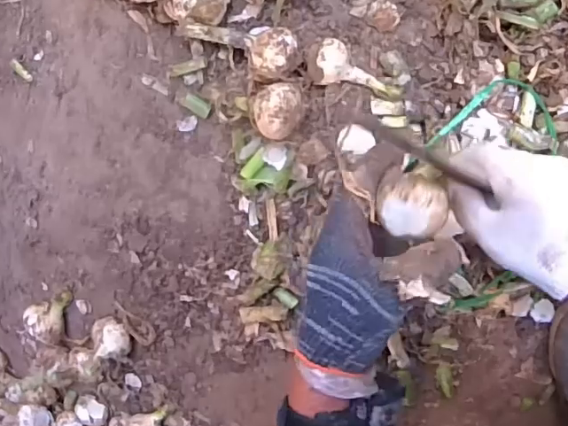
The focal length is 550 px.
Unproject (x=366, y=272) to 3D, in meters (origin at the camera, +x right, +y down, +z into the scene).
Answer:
(0.052, 0.039, 0.345)

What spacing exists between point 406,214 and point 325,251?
0.06m

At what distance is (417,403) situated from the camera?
0.58 meters

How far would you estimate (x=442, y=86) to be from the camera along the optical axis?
475mm

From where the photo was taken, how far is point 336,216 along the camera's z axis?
362 mm

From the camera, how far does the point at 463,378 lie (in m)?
0.56

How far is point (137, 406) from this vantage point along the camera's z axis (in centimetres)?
72.7

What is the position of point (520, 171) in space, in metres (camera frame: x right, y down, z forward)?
(0.146, -0.024, 0.315)

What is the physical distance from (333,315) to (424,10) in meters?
0.30

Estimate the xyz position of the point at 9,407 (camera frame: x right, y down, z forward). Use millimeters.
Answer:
(-458, 323, 769)

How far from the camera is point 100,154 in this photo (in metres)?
0.63

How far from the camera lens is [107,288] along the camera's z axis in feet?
2.24

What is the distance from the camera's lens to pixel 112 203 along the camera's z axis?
64.1cm

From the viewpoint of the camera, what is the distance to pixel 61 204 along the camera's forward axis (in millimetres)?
670

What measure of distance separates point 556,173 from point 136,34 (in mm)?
460

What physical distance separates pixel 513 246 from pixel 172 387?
0.52m
